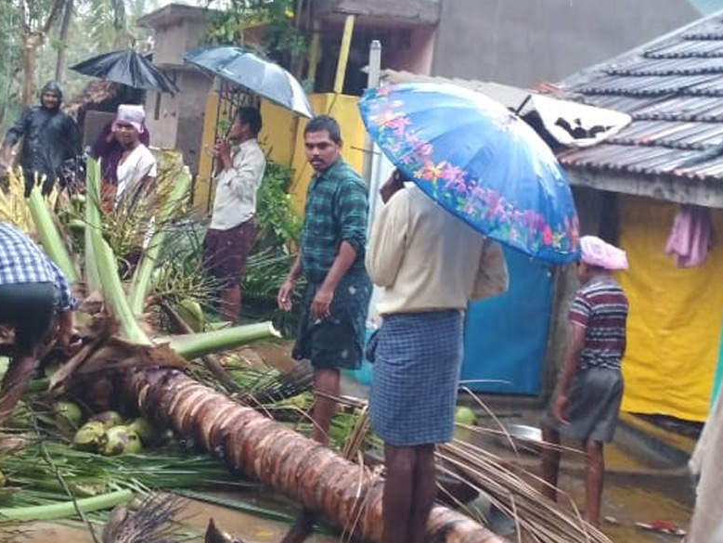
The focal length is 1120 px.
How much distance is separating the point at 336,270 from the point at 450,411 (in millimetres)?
1384

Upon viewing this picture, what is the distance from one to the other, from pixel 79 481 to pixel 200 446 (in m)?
0.77

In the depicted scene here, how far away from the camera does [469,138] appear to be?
13.7ft

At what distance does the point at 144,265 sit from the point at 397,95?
8.87 ft

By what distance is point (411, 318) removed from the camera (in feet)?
14.2

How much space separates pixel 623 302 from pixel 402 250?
69.2 inches

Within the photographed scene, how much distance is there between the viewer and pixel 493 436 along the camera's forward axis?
7345 mm

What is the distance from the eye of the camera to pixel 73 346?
6.01m

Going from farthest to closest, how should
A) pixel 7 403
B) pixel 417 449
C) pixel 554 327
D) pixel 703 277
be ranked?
pixel 554 327
pixel 703 277
pixel 7 403
pixel 417 449

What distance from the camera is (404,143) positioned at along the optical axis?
4.19m

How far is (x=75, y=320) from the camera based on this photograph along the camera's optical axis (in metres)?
6.23

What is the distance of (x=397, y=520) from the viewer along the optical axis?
436cm

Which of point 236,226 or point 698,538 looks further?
point 236,226

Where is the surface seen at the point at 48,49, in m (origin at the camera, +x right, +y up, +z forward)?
(-12.32, 8.73, 43.91)

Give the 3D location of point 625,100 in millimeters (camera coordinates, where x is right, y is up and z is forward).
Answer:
(2117, 1370, 9096)

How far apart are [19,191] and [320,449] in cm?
326

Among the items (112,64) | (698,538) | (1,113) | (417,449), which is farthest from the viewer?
(1,113)

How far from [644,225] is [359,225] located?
10.5 feet

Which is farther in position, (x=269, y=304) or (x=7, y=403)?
(x=269, y=304)

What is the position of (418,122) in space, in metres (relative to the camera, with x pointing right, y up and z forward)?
(0.21, 0.56, 4.28)

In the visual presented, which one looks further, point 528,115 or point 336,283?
point 528,115

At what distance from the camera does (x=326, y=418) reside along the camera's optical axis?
575 cm

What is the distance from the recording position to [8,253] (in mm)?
5069
